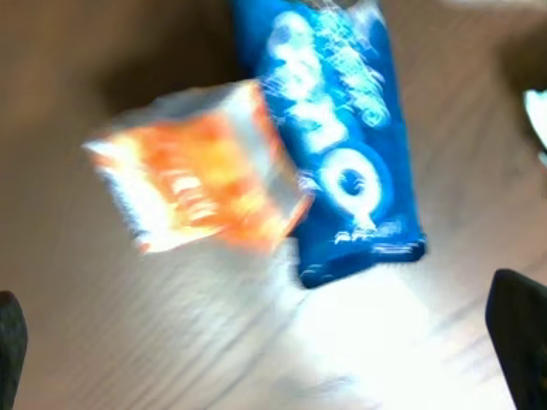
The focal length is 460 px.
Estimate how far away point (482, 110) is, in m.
0.219
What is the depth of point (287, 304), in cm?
24.0
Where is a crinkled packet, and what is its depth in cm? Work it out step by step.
Location: (188, 157)
Edges: (125, 215), (281, 144)
Size in the image = sqrt((281 - 125)**2 + (215 - 144)**2) = 171 px
True size ~ 6.8 cm
Distance = focal length * true size / size in the image = 460 * 6.8 / 171 = 18.3 cm
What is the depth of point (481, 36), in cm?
20.9
